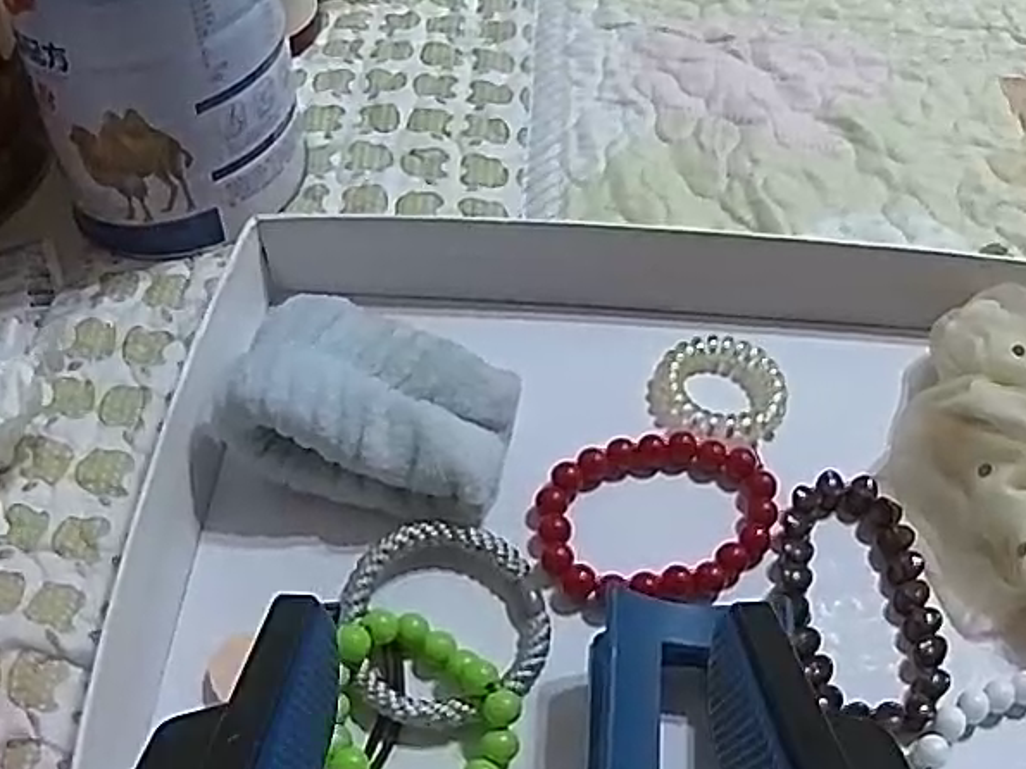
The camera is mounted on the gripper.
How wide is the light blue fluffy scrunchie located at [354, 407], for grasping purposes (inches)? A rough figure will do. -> 2 inches
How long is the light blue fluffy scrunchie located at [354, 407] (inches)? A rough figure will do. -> 3 inches
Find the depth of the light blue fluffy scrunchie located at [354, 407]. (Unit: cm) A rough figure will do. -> 28 centimeters
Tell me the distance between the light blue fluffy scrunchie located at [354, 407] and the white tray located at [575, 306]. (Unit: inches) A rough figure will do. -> 4 inches
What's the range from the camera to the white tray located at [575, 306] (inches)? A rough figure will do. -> 14 inches
